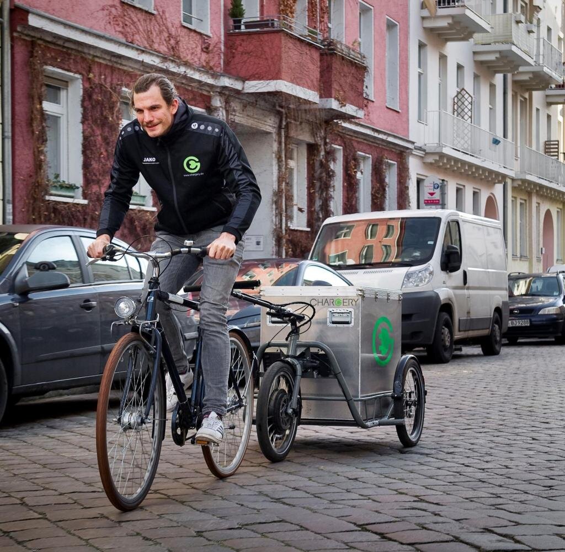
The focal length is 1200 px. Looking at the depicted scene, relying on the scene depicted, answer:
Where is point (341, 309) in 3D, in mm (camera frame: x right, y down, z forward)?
(372, 208, 7500)

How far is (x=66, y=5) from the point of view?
17.7m

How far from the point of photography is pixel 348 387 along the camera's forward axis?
7438 mm

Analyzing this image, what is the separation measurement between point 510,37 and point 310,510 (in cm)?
3543

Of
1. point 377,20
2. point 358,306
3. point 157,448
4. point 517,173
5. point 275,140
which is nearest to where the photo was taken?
point 157,448

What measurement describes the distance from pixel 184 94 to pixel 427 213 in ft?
19.4

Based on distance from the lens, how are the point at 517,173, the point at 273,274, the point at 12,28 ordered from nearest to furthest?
the point at 273,274 < the point at 12,28 < the point at 517,173

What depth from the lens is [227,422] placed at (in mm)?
6508

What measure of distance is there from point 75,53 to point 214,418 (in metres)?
13.1

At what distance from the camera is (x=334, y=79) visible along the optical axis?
25547 mm

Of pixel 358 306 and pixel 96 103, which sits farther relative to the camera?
pixel 96 103

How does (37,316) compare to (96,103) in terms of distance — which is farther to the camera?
(96,103)

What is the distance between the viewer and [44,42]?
1733 centimetres

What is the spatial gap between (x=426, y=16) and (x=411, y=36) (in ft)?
4.19

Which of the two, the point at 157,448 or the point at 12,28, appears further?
the point at 12,28

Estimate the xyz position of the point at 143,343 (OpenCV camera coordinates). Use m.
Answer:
(-0.66, 0.32, 5.70)

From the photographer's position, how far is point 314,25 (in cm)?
2609

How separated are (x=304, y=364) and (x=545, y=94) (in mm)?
44022

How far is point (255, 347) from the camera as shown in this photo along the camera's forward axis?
11555 mm

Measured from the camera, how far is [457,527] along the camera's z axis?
523 centimetres

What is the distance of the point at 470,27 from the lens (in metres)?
35.2

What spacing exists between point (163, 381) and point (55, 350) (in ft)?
11.5

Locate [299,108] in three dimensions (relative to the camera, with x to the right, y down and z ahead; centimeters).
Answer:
(36, -356, 2541)
